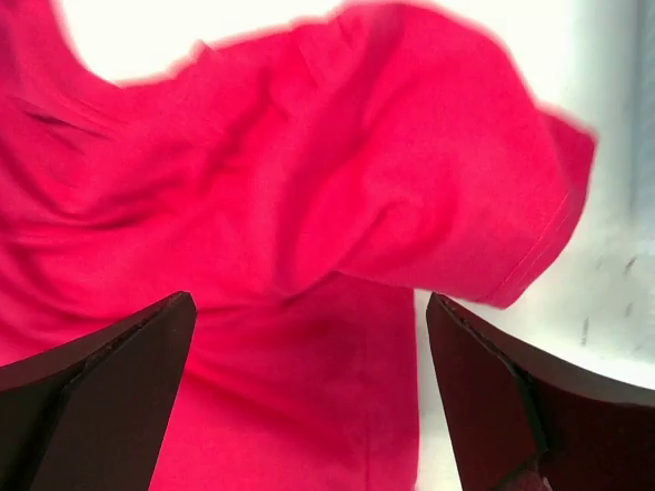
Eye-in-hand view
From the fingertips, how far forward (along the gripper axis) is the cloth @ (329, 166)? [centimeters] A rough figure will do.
10 cm.

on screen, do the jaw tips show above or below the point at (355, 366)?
Above.

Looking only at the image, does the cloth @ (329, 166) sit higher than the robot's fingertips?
Yep.

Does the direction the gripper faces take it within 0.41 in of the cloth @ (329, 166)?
Nope.

